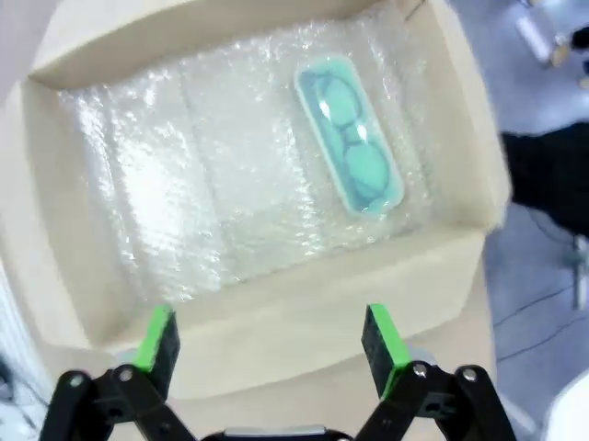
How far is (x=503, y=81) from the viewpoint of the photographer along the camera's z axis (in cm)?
122.4

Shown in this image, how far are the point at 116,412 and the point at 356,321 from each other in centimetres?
21.8

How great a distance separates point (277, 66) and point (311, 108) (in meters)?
0.063

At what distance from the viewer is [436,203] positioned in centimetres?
31.6

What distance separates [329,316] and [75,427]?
0.701ft

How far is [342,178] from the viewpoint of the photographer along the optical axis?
30.3cm

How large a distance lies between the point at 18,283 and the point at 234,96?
0.369 m

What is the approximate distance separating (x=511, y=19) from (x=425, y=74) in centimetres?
165.4

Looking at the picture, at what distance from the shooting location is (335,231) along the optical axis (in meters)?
0.327

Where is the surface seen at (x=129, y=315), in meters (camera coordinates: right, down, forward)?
(-0.170, 0.091, 0.305)

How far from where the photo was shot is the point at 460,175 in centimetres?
27.2

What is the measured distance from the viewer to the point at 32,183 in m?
0.213

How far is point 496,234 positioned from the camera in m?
1.265

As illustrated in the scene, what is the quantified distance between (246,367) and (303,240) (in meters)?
0.136

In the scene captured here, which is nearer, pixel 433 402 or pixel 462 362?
pixel 433 402

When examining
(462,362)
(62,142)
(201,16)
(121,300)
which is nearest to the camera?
(201,16)

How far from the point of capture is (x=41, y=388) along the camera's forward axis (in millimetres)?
340

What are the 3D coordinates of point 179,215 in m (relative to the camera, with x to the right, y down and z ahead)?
(-0.117, -0.011, 0.321)

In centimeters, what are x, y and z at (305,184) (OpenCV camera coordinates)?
(1.0, -4.2, 32.3)

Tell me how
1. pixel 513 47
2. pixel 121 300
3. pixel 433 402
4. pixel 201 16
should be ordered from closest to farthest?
1. pixel 433 402
2. pixel 201 16
3. pixel 121 300
4. pixel 513 47

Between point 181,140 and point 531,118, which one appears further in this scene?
point 531,118

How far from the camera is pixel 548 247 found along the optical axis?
4.217ft

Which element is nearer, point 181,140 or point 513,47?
point 181,140
